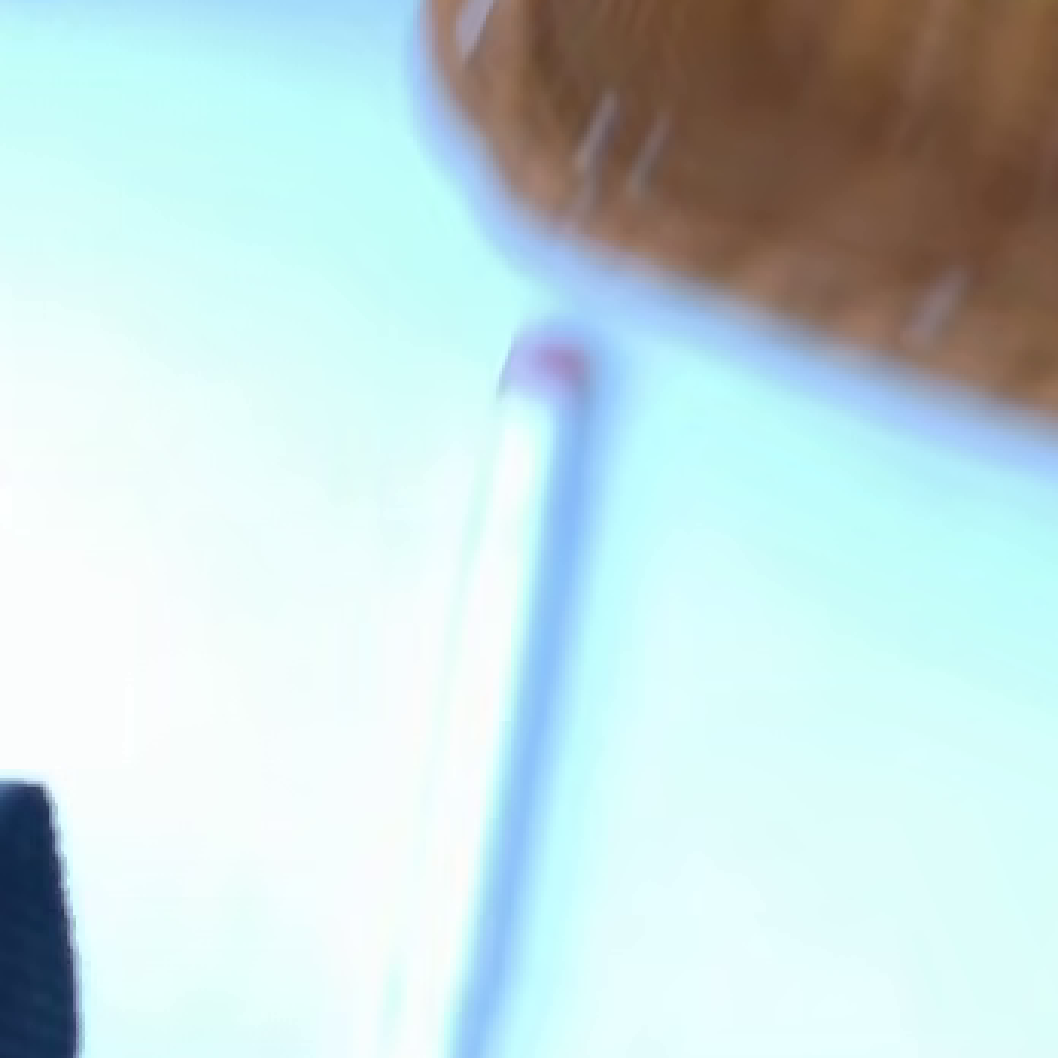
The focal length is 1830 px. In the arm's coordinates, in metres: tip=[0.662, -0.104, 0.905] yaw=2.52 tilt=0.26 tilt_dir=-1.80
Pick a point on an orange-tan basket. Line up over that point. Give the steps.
Orange-tan basket: at (776, 7)
Where the gripper would land: (841, 391)
Gap right in the image ≈ -0.010 m
Gap up in the image ≈ 0.065 m
Image right, in the arm's axes = (cos(yaw), sin(yaw)) = (cos(2.52), sin(2.52)) = (-0.813, 0.582)
Image up, in the arm's axes = (-sin(yaw), cos(yaw)) = (-0.582, -0.813)
Move = gap right * image right + gap up * image up = -0.010 * (-0.813, 0.582) + 0.065 * (-0.582, -0.813) = (-0.030, -0.059) m
New position = tip + move = (0.662, -0.104) + (-0.030, -0.059) = (0.632, -0.163) m
Length of the move = sqrt((-0.030)^2 + (-0.059)^2) = 0.066 m
Lined up to begin with (within 0.02 m)? 0.066 >= 0.02, so no
